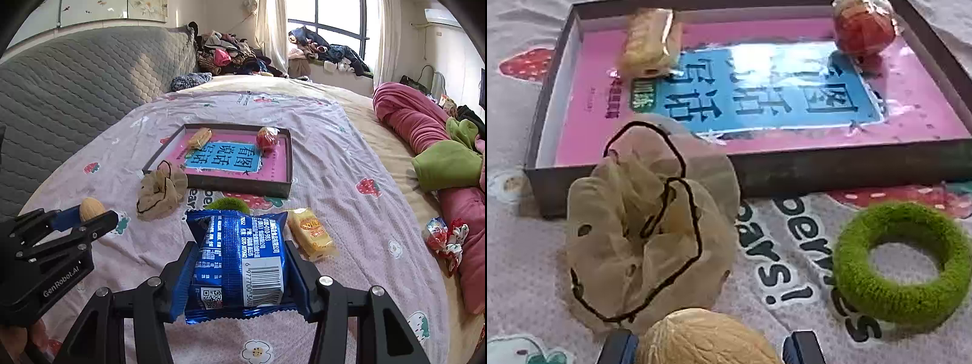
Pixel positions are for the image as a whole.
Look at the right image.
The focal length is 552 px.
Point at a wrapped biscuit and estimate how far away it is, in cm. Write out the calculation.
Position in the image: (651, 35)
Endpoints: (624, 43), (680, 48)
Size in pixels = sqrt((680 - 624)**2 + (48 - 43)**2) = 56 px
Actual size ~ 4.5 cm
Depth = focal length * actual size / size in pixels = 552 * 4.5 / 56 = 44.4 cm
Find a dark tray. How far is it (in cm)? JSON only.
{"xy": [958, 93], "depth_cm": 38.3}
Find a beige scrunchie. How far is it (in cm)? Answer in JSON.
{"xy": [651, 232], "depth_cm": 27.7}
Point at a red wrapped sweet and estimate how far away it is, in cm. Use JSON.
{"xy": [866, 22], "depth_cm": 40.2}
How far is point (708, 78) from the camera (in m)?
0.419
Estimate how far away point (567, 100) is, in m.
0.400
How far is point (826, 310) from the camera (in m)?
0.266
